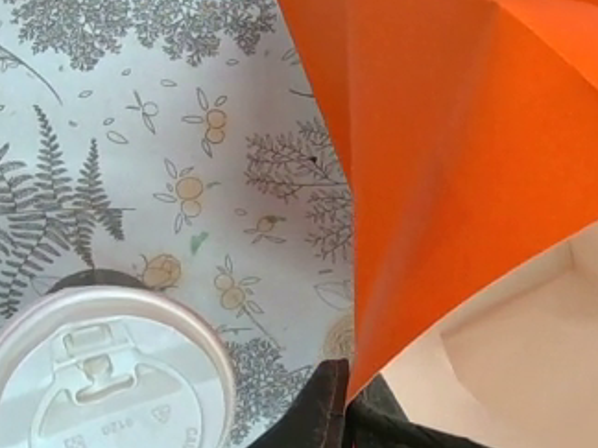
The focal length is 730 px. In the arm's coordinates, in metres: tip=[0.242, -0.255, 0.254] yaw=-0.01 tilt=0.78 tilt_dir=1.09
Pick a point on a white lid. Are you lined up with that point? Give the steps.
White lid: at (104, 389)
Spot straight below the gripper: (162, 243)
Error right in the picture ≈ -0.040 m
Error up in the picture ≈ -0.034 m
Picture right, in the arm's axes = (cos(yaw), sin(yaw)) = (cos(-0.01), sin(-0.01)) = (1.000, -0.010)
Picture up, in the arm's axes = (-sin(yaw), cos(yaw)) = (0.010, 1.000)
Move = error right × picture right + error up × picture up = -0.040 × (1.000, -0.010) + (-0.034) × (0.010, 1.000) = (-0.040, -0.034) m
Goal = tip + move = (0.242, -0.255) + (-0.040, -0.034) = (0.202, -0.289) m
Distance to move = √((-0.040)² + (-0.034)²) = 0.052 m
Lined up (within 0.02 m)? 0.052 ≥ 0.02, so no
